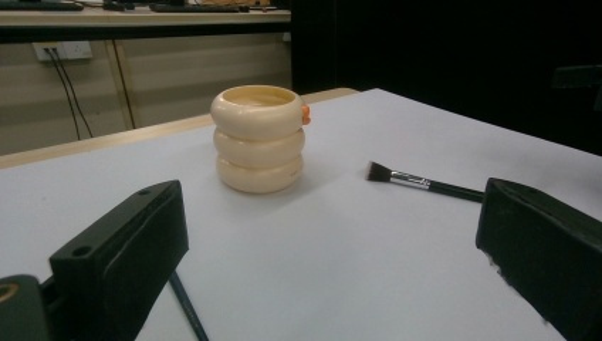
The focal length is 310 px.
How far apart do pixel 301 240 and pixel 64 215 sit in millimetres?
231

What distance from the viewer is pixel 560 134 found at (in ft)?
2.785

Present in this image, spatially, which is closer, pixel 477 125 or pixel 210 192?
pixel 210 192

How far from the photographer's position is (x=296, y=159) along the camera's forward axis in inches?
13.63

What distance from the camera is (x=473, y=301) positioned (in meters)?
0.236

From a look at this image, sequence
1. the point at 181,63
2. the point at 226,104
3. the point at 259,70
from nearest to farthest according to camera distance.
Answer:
the point at 226,104, the point at 181,63, the point at 259,70

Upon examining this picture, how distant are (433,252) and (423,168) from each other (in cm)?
16.3

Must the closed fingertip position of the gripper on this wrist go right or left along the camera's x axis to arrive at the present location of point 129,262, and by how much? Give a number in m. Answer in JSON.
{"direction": "left", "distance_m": 0.046}

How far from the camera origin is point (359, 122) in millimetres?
547

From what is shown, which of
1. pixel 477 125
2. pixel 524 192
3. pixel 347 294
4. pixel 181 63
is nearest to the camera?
pixel 524 192

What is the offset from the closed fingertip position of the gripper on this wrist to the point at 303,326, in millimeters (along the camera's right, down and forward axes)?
(-8, 100, 98)

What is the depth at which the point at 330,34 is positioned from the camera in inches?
59.04

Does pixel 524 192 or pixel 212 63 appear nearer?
pixel 524 192

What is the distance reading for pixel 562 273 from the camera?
65mm

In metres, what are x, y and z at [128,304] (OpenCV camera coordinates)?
(-0.036, 0.028, 0.064)

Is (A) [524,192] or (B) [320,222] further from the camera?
(B) [320,222]

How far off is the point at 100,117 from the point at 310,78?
988 millimetres

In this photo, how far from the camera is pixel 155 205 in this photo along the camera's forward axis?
0.075m

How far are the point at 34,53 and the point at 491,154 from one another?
1464 mm

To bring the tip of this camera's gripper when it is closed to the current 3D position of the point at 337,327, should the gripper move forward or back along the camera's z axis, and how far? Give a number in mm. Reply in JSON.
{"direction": "forward", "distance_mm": 99}

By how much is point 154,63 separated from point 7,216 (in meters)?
1.310

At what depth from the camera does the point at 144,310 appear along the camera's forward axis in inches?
2.74

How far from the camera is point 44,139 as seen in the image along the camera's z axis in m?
1.228

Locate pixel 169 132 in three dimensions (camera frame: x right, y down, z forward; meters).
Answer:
(-0.222, -0.064, 0.519)

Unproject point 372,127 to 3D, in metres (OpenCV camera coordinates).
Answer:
(0.123, -0.075, 0.533)

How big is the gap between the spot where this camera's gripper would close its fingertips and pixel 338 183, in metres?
0.260

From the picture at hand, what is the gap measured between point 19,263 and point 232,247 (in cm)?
16.7
